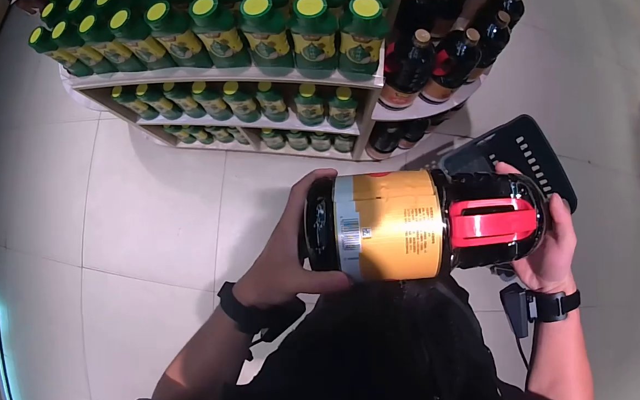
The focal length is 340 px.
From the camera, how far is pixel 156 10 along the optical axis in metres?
0.476

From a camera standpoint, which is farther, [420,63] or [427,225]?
[420,63]

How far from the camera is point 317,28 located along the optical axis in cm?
50.0

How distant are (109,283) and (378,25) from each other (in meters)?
1.658

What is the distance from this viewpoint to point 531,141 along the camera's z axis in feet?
3.381

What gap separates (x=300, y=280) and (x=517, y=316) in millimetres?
283

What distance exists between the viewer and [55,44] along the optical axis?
1.737 feet

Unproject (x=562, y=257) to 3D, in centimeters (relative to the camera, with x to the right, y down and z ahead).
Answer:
(26.6, 6.0, 30.2)

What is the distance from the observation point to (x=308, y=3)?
45.8 centimetres

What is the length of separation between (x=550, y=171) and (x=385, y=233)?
3.411 feet

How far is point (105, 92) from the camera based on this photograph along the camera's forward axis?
2.806 feet

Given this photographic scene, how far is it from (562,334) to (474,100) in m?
1.410

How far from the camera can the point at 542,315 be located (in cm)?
33.8

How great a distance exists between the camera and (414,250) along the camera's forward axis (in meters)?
0.298

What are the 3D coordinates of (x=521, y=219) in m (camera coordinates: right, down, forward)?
(0.200, 0.017, 0.296)

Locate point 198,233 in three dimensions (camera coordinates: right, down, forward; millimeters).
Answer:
(-549, 149, 1467)

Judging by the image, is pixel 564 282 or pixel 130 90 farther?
pixel 130 90

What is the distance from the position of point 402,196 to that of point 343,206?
5.4 cm

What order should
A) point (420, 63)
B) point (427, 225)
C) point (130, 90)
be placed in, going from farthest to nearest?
point (130, 90), point (420, 63), point (427, 225)

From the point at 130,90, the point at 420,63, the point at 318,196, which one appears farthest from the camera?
the point at 130,90

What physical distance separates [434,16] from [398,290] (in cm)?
68.5

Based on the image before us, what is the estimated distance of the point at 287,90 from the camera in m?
0.858

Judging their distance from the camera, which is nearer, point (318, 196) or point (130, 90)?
point (318, 196)
